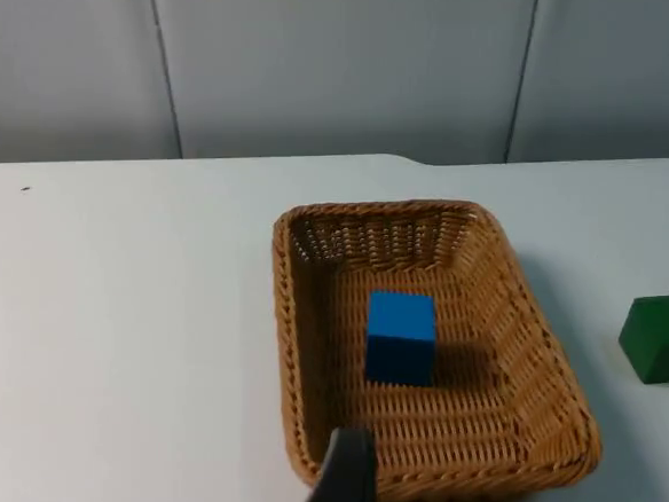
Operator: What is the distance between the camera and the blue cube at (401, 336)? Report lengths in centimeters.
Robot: 50.8 cm.
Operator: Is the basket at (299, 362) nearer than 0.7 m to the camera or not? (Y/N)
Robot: Y.
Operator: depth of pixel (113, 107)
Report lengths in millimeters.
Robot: 823 mm.
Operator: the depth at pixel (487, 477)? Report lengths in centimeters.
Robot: 41.6 cm.
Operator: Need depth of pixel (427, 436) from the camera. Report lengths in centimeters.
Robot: 50.7 cm.
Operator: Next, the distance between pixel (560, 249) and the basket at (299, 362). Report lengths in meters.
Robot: 0.331 m.
